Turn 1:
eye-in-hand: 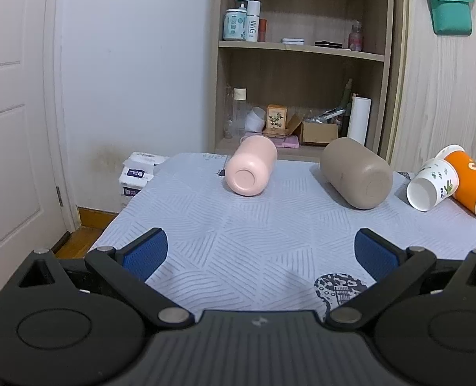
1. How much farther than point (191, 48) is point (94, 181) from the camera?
337 mm
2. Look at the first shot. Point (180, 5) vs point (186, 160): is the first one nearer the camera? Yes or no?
no
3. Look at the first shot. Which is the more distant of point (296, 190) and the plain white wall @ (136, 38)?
the plain white wall @ (136, 38)
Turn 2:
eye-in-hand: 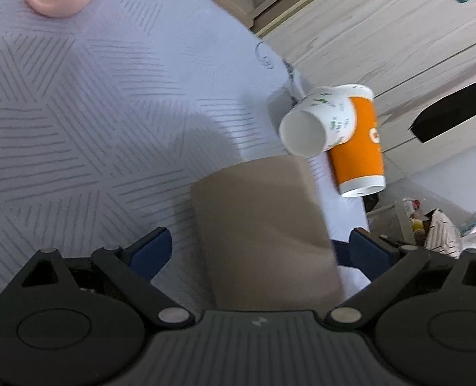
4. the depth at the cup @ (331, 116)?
273 mm
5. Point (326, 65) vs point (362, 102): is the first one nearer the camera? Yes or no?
no
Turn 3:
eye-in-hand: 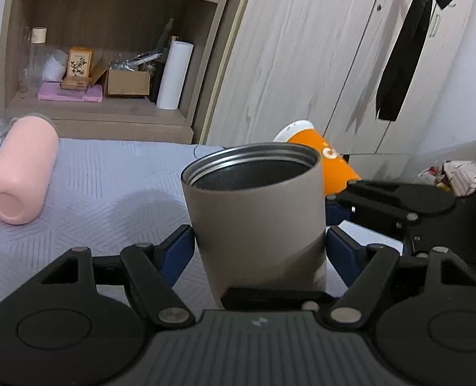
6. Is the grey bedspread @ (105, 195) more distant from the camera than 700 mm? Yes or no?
no
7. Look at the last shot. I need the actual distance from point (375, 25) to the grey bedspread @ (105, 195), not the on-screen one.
813 mm
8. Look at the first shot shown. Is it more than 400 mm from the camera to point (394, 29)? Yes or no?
yes
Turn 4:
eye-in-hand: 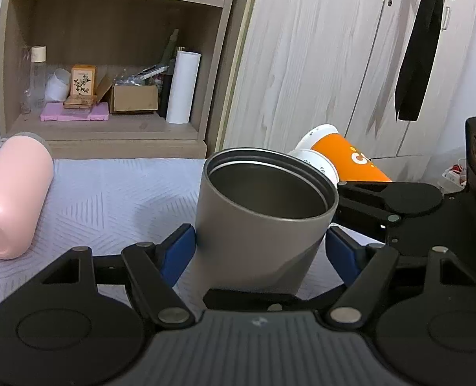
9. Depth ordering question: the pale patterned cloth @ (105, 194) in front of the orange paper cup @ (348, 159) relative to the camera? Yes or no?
yes
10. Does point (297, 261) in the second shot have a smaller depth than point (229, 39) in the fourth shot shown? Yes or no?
yes
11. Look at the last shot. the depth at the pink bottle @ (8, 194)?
156 mm
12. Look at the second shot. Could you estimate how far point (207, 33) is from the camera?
262 mm
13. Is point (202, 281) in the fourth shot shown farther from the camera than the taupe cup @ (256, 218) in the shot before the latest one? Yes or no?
yes
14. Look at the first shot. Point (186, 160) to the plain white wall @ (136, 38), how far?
850 mm
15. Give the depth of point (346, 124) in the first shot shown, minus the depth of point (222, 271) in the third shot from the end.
706 mm
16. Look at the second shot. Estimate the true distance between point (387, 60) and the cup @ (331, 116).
505 mm
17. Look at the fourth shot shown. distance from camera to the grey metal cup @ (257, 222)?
119 mm
